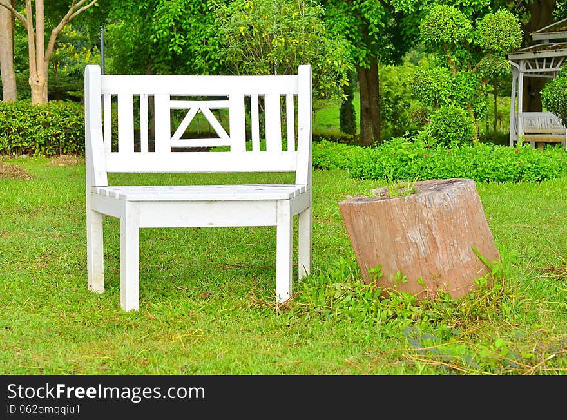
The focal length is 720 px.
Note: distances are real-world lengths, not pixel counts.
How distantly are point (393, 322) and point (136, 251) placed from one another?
4.15 feet

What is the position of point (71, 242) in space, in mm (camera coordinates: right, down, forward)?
(-1621, 248, 5496)

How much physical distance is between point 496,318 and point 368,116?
49.9 feet

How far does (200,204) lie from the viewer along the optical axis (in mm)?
3438

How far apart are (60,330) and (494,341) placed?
1.93 meters

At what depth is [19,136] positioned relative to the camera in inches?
548

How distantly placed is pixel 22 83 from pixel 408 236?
102ft

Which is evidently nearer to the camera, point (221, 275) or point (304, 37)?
point (221, 275)

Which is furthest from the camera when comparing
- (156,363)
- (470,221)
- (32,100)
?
(32,100)

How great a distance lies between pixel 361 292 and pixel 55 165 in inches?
392

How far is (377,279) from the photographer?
3.45 meters

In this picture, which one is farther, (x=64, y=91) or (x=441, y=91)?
(x=64, y=91)

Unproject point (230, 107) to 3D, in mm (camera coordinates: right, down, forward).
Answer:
(-318, -622, 4359)

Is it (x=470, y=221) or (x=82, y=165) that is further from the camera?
(x=82, y=165)

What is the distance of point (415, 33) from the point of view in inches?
622

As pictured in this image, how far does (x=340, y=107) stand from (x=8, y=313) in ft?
74.0

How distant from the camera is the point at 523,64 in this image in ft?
51.0

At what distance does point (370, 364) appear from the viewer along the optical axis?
110 inches

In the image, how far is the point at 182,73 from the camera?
18562 millimetres

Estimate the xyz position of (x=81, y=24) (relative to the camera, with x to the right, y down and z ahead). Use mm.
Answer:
(-6661, -6130, 23734)

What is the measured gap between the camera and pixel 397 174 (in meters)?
9.80

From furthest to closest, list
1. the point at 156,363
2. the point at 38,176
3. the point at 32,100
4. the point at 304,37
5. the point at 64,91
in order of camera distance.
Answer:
the point at 64,91
the point at 32,100
the point at 304,37
the point at 38,176
the point at 156,363

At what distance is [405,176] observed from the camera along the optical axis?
32.0ft
